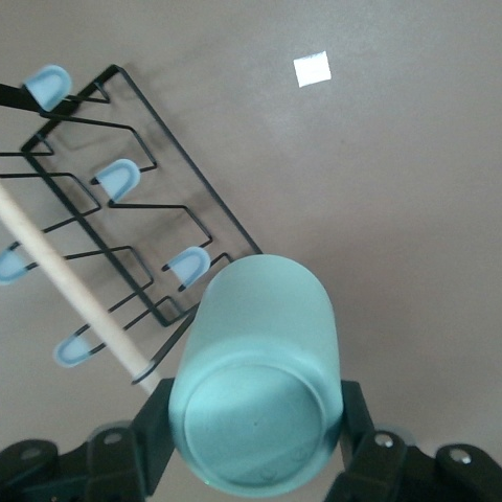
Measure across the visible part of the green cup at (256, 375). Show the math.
Real size ≈ 5.4 cm
Edges: (182, 357), (342, 397)
Size in pixels = √((342 − 182)² + (397 − 357)²) = 165 px
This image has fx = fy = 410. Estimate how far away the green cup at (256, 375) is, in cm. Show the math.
Distance = focal length × real size ÷ size in pixels = 410 × 5.4 ÷ 165 = 13.4 cm
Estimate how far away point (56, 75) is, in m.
0.239
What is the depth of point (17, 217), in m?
0.231
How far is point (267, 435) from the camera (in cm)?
12.8
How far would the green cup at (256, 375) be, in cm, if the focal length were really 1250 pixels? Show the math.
Distance = focal length × real size ÷ size in pixels = 1250 × 5.4 ÷ 165 = 40.9 cm
